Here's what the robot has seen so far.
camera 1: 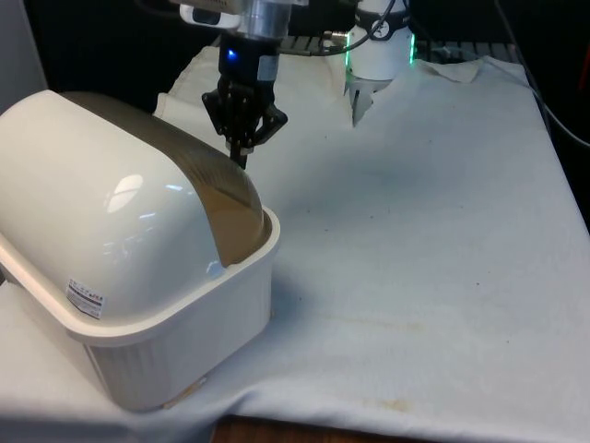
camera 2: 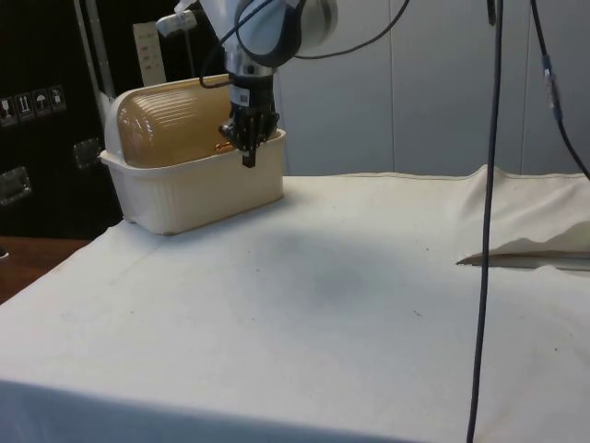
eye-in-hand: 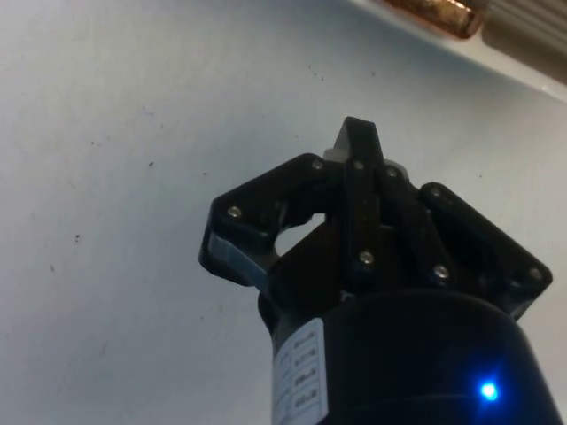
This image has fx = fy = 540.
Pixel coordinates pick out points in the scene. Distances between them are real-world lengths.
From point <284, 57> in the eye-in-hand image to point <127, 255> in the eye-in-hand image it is 19 centimeters.
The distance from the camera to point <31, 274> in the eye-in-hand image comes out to 41 centimeters.
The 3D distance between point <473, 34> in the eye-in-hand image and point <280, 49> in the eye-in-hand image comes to 16 centimeters.
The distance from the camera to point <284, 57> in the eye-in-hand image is 36 centimeters.
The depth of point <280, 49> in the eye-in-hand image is 35 centimeters.
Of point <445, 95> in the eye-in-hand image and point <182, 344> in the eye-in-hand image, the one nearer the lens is point <445, 95> in the eye-in-hand image.
